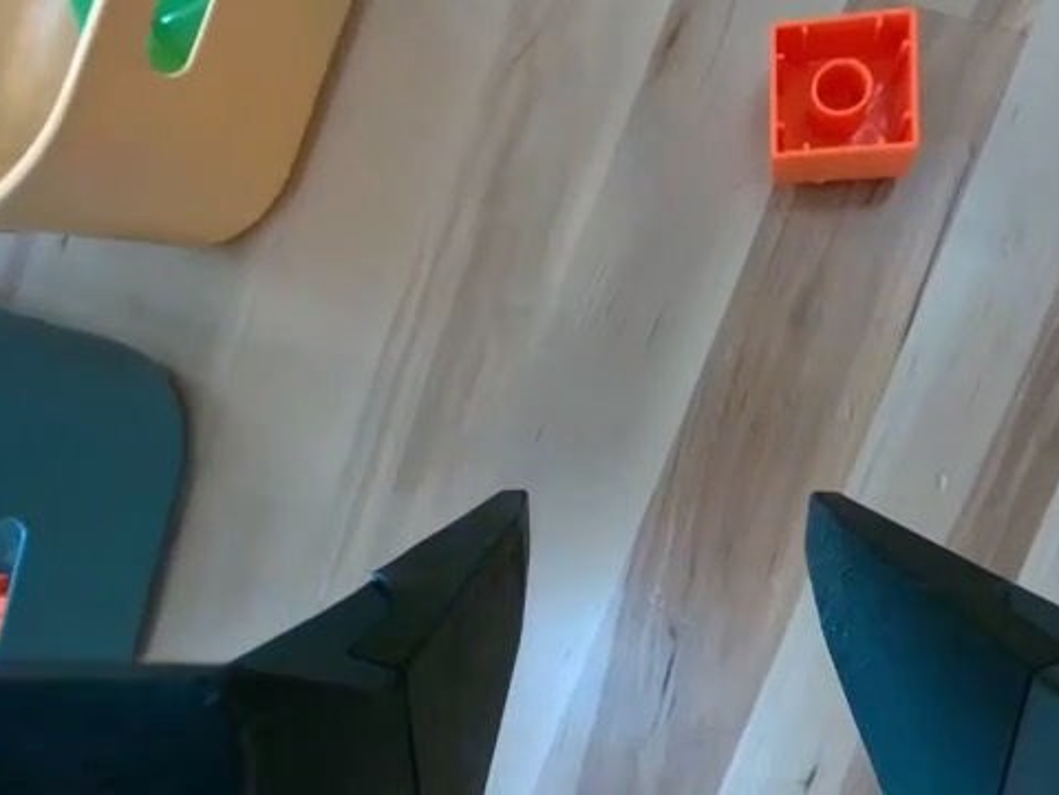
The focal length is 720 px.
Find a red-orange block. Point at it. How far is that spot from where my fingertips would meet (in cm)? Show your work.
Where the fingertips would meet: at (680, 529), depth ≈ 11.0 cm
Red-orange block: at (846, 133), depth ≈ 16.4 cm
Forward = object depth − fingertip depth = 16.4 − 11.0 = 5.4 cm
Right of the fingertips ≈ 4.3 cm
Down from the fingertips ≈ -8.2 cm
Total distance = √(forward² + right² + down²) = √(5.4² + 4.3² + (-8.2)²) = 10.7 cm
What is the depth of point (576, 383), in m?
0.194
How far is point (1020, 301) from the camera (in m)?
0.170
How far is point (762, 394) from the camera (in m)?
0.183
